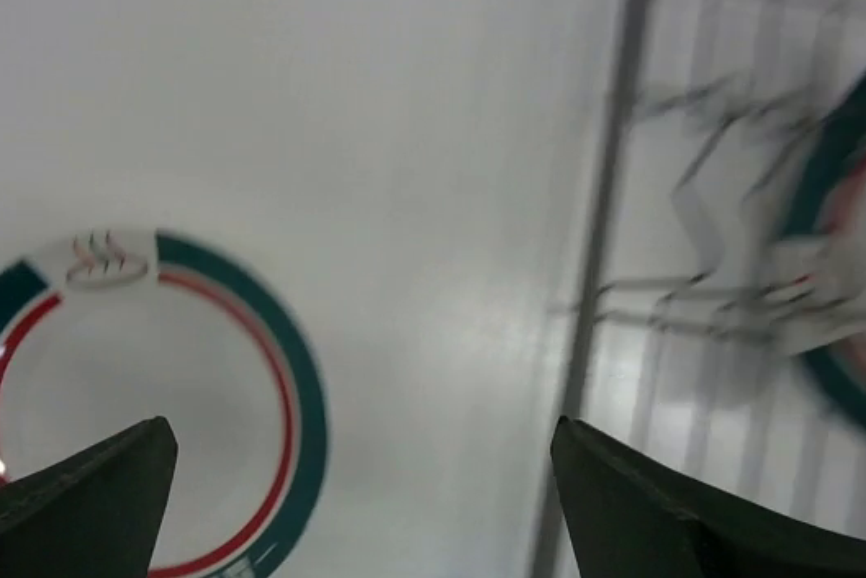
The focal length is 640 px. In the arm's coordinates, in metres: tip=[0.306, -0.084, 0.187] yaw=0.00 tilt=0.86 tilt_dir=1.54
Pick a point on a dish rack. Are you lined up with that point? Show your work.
Dish rack: pixel (737, 56)
Where the gripper would land if it went straight down: (360, 385)
Offset right in the picture ≈ 0.197 m
Offset up in the picture ≈ 0.170 m
Picture right, in the arm's axes = (cos(yaw), sin(yaw)) = (cos(0.00), sin(0.00)) = (1.000, 0.000)
Picture up, in the arm's axes = (-sin(yaw), cos(yaw)) = (0.000, 1.000)
Move = offset right · picture right + offset up · picture up = 0.197 · (1.000, 0.000) + 0.170 · (0.000, 1.000) = (0.197, 0.170) m
Target = tip + move = (0.306, -0.084) + (0.197, 0.170) = (0.503, 0.086) m
Length of the move = √(0.197² + 0.170²) = 0.260 m
Lined up (within 0.02 m)? 0.260 ≥ 0.02, so no
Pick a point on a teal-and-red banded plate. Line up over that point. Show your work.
Teal-and-red banded plate: pixel (112, 328)
Where the gripper would land if it went straight down: (360, 385)
Offset right in the picture ≈ -0.128 m
Offset up in the picture ≈ 0.031 m
Picture right, in the arm's axes = (cos(yaw), sin(yaw)) = (cos(0.00), sin(0.00)) = (1.000, 0.000)
Picture up, in the arm's axes = (-sin(yaw), cos(yaw)) = (0.000, 1.000)
Move = offset right · picture right + offset up · picture up = -0.128 · (1.000, 0.000) + 0.031 · (0.000, 1.000) = (-0.128, 0.031) m
Target = tip + move = (0.306, -0.084) + (-0.128, 0.031) = (0.178, -0.053) m
Length of the move = √((-0.128)² + 0.031²) = 0.132 m
Lined up already (within 0.02 m)? 0.132 ≥ 0.02, so no
